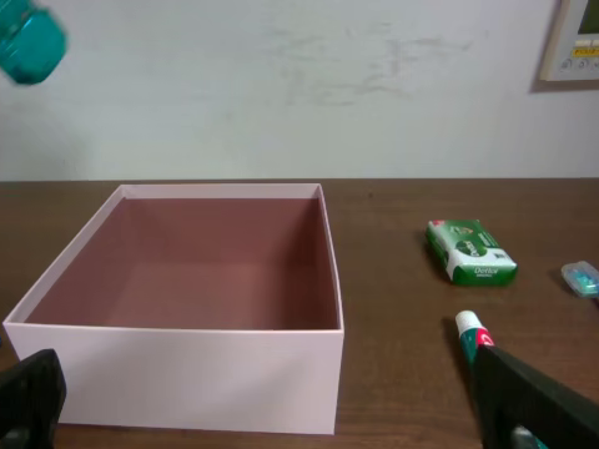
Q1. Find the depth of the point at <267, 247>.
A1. 41 cm

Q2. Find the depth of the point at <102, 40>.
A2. 53 cm

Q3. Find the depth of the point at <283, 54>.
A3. 55 cm

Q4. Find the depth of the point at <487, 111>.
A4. 60 cm

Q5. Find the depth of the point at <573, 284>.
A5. 40 cm

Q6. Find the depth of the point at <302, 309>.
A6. 37 cm

